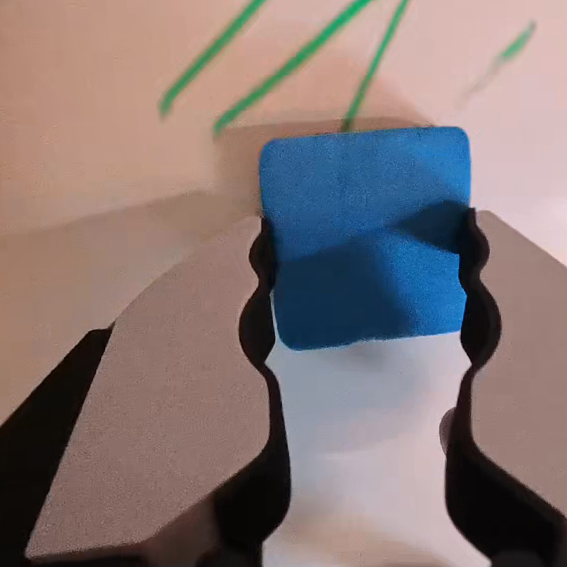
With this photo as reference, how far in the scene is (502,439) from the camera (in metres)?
0.07

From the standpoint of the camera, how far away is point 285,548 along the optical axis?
0.590ft

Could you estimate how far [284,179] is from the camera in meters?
0.13

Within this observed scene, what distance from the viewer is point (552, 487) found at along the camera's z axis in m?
0.06

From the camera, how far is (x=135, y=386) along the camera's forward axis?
8.7 centimetres

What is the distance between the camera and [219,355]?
90mm

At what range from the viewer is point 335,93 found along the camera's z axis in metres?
0.14
